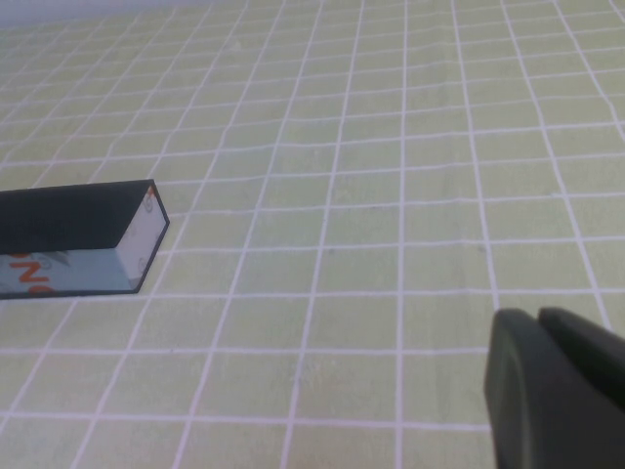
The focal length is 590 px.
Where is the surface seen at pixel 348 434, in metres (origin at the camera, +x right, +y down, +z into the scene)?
(0.017, 0.084, 0.268)

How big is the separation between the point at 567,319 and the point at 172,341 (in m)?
0.254

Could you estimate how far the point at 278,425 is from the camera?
277 millimetres

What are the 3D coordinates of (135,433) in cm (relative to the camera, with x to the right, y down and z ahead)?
(-8.4, 8.9, 28.7)

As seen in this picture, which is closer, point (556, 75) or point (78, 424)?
point (78, 424)

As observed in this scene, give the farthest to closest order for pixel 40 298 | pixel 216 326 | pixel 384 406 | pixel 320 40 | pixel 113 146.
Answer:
pixel 320 40 → pixel 113 146 → pixel 40 298 → pixel 216 326 → pixel 384 406

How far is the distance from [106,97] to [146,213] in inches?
10.98

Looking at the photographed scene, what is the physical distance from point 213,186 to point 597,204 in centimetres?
25.9

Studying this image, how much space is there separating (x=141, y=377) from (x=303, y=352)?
86 mm

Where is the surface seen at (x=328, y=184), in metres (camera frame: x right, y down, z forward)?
(0.013, -0.045, 0.418)

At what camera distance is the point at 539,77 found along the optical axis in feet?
1.572

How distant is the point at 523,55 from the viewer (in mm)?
512

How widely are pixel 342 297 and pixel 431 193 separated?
0.105m

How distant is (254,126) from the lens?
502mm

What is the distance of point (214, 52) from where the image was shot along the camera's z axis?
2.110 ft

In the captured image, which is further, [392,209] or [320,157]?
[320,157]

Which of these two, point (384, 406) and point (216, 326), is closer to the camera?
point (384, 406)

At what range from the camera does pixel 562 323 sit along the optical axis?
4.21 inches

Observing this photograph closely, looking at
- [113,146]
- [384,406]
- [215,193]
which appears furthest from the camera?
[113,146]

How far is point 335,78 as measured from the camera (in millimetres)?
543

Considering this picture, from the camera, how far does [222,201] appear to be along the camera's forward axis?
423 mm

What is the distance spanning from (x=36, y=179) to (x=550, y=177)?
397mm

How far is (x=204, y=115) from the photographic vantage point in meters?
0.534
